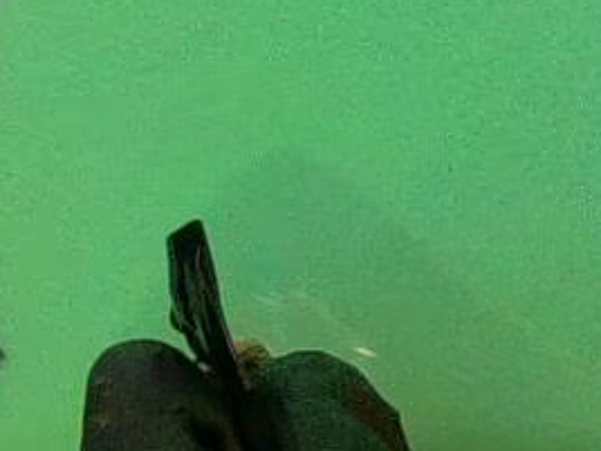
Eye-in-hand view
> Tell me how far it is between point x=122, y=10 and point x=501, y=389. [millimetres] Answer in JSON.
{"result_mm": 86}
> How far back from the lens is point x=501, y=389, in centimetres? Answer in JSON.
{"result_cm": 11.3}
